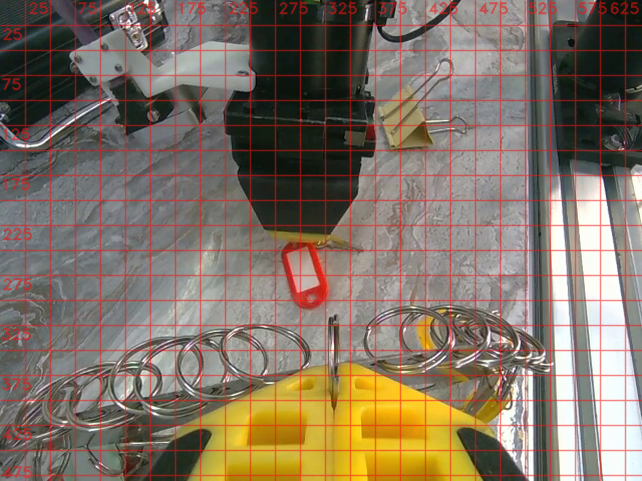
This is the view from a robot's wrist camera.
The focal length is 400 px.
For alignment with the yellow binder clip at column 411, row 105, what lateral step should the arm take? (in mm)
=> Roughly 61 millimetres to the right for the yellow binder clip at column 411, row 105.
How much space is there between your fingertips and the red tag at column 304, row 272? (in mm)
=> About 151 millimetres from the red tag at column 304, row 272.
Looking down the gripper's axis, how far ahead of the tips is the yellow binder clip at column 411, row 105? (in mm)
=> That'd be 247 millimetres.
